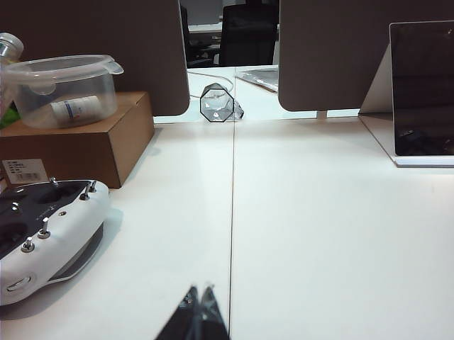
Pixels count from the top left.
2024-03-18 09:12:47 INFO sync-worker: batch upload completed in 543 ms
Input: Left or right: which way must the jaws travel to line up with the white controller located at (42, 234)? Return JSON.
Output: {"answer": "left"}
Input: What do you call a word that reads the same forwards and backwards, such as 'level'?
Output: It is called a palindrome.
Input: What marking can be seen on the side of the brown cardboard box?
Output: It has a white label with printed text and a barcode on it.
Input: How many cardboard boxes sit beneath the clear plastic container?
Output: One
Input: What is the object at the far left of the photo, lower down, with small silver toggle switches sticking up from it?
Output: It is a black and white remote controller.
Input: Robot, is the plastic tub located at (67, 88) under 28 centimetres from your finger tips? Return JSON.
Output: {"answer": false}
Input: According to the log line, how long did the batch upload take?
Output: 543 ms
